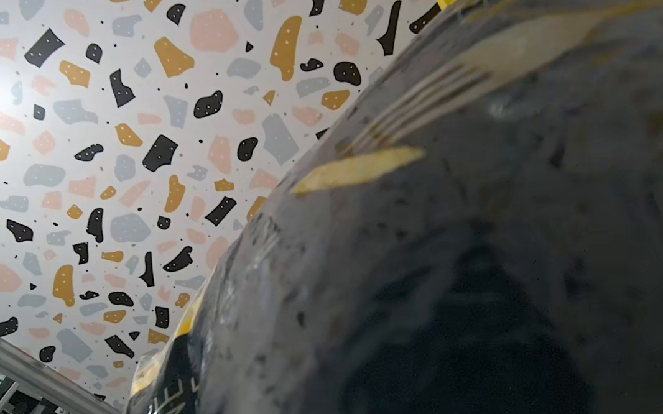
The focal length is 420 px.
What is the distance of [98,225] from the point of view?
60.3 centimetres

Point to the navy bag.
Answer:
[579, 251]

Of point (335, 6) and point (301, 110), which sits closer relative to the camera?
point (335, 6)

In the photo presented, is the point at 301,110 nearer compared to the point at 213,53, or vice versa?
the point at 213,53

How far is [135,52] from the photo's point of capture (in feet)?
1.748

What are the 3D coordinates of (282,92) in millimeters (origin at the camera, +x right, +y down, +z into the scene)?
(-73, -150, 597)

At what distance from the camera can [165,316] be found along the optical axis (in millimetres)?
688

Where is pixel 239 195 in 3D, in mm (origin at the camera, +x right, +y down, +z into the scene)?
(-146, -16, 640)

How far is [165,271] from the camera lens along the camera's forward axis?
2.159 feet

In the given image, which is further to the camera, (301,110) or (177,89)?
(301,110)

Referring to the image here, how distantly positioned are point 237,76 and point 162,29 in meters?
0.111

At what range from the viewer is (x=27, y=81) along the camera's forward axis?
1.679ft

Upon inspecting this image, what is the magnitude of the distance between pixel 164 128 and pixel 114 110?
7.1 centimetres

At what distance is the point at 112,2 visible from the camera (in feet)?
1.662

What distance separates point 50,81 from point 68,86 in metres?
0.024

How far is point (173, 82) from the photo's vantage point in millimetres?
558

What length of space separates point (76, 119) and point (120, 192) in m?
0.114

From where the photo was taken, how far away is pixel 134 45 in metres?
0.530
